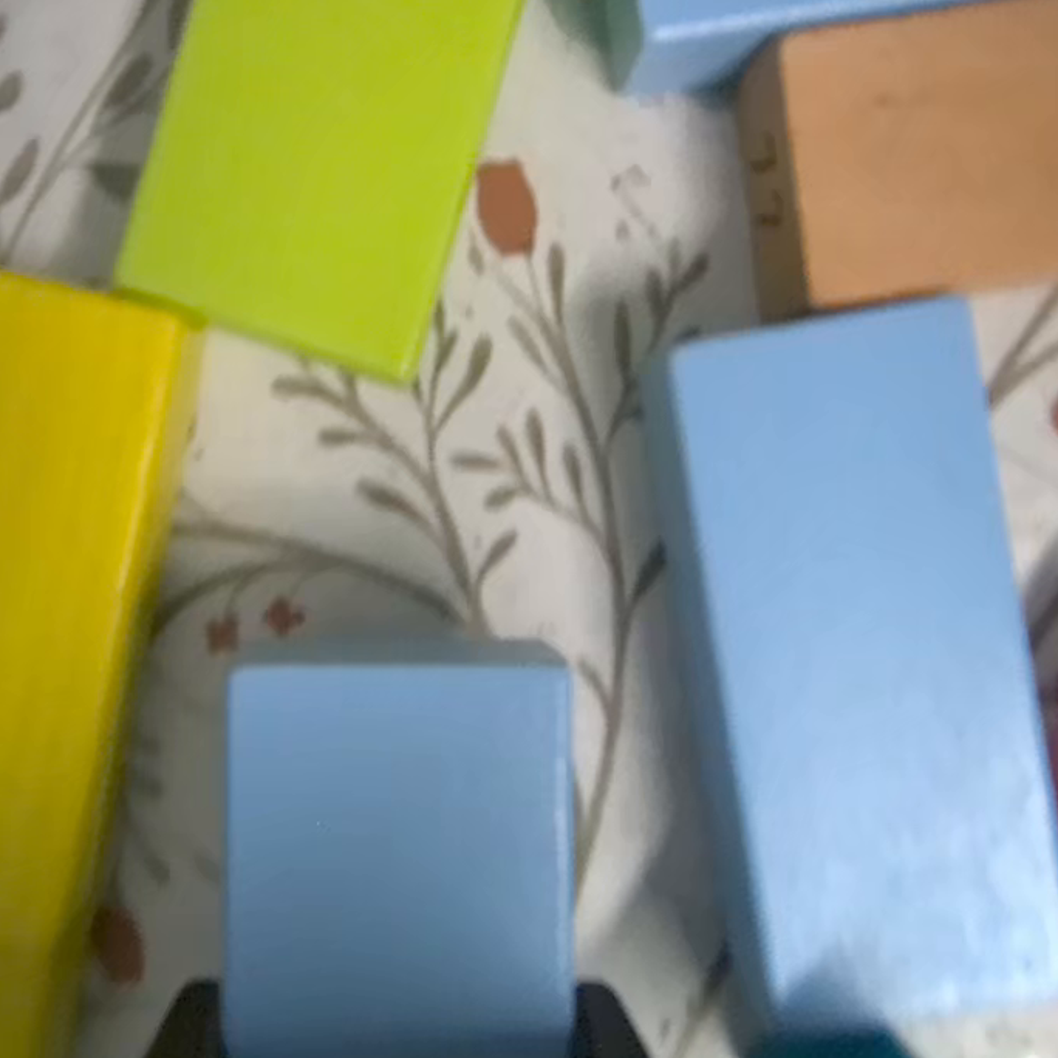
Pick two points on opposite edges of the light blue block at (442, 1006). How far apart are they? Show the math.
Real size: about 2.6 cm
Edge pixels: (220, 1006), (574, 1006)
Size in the image = 574 - 220 = 354 px
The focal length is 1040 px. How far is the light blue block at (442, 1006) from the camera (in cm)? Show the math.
Depth = focal length * real size / size in the image = 1040 * 2.6 / 354 = 7.6 cm
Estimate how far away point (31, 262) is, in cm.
11.4
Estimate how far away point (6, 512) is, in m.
0.099
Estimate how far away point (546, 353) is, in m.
0.111
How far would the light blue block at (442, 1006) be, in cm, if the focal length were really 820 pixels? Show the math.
Depth = focal length * real size / size in the image = 820 * 2.6 / 354 = 6.0 cm
